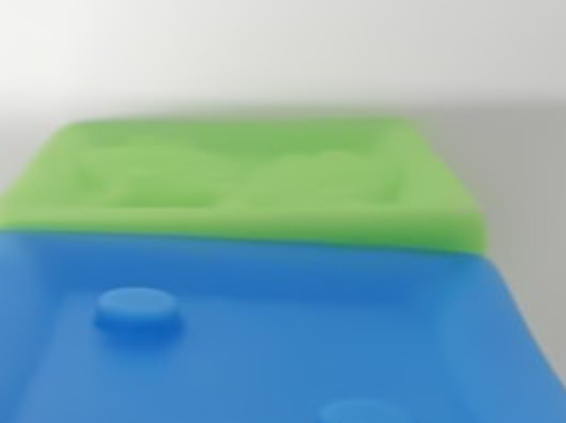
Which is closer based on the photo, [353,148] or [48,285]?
[48,285]

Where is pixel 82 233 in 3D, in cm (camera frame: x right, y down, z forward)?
(-2.1, 0.2, 11.3)

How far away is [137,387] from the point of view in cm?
8.3

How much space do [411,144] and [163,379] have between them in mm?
77

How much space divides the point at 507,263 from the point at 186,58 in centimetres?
5.9

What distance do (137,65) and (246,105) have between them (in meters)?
0.017

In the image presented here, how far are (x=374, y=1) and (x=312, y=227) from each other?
0.056 m

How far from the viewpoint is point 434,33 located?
0.531 ft

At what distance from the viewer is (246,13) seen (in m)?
0.160

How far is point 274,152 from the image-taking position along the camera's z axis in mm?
148

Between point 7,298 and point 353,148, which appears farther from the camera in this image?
point 353,148

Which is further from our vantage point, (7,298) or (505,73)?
(505,73)

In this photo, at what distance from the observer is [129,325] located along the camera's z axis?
0.300 feet

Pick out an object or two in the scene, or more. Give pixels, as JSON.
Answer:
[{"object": "green cube", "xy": [242, 180]}]

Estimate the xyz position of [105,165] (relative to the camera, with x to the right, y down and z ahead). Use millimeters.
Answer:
(-23, -6, 138)

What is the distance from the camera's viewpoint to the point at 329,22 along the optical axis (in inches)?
6.34

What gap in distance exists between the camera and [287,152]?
14.8cm

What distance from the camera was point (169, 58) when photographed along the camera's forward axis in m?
0.162
